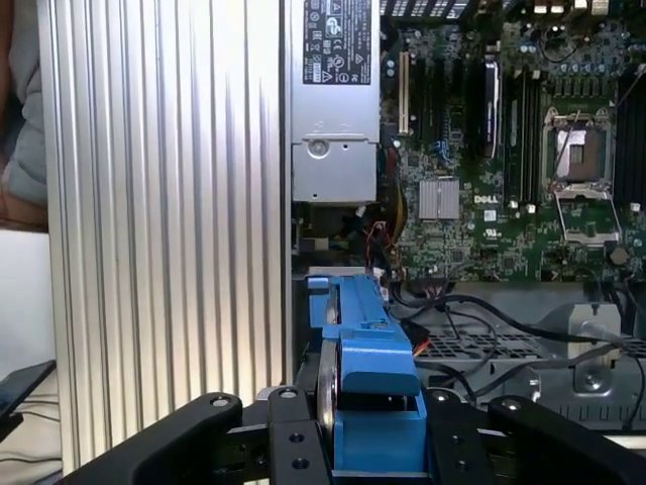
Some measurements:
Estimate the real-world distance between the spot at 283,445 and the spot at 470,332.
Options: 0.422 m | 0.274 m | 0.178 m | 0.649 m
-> 0.422 m
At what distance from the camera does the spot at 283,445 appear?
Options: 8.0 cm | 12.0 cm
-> 8.0 cm
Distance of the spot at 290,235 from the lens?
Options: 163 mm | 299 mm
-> 299 mm
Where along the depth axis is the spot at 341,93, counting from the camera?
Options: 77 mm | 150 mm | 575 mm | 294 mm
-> 294 mm
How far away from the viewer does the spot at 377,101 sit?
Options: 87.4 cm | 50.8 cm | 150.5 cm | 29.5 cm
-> 29.5 cm
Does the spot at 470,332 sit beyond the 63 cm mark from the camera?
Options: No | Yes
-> No
